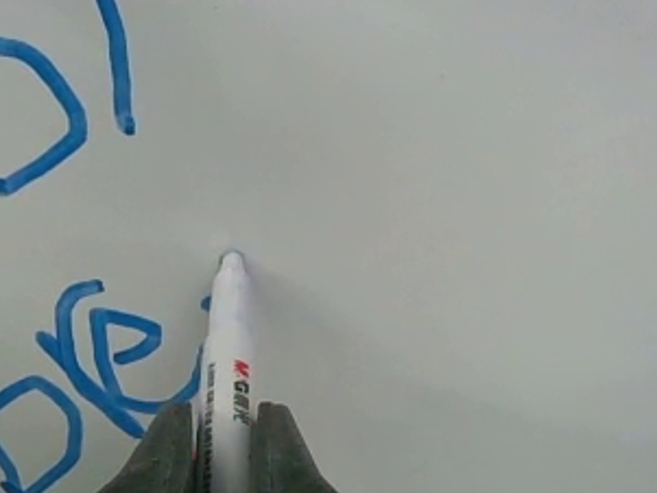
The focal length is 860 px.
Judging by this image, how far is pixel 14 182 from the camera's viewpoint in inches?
7.00

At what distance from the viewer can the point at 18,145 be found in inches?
6.91

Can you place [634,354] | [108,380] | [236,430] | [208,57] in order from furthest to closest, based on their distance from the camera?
[634,354] > [108,380] > [208,57] > [236,430]

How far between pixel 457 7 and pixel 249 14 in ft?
0.142

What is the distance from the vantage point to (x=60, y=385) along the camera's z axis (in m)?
0.196

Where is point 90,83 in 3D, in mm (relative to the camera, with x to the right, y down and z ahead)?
(-49, -33, 174)

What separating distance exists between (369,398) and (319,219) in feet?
0.163

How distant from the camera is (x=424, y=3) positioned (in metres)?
0.183

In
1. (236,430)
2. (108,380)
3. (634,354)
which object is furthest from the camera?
(634,354)

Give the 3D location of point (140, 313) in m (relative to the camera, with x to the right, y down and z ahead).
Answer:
(-0.043, 0.015, 0.194)

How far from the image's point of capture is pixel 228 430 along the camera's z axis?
0.130 metres

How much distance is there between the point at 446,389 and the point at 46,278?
0.333 ft

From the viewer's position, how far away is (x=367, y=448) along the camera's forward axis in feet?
0.719

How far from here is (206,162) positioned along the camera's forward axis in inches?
7.28

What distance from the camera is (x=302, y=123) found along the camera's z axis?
0.186 meters

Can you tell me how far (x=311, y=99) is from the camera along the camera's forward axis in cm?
18.5

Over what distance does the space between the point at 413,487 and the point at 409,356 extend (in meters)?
0.040

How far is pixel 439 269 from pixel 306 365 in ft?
0.129

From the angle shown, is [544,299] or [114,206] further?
[544,299]

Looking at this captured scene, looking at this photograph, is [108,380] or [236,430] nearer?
[236,430]

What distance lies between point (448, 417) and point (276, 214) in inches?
2.85

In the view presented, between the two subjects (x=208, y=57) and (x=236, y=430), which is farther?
(x=208, y=57)

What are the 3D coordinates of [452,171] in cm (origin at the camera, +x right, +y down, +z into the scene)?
(2.8, -1.7, 19.7)
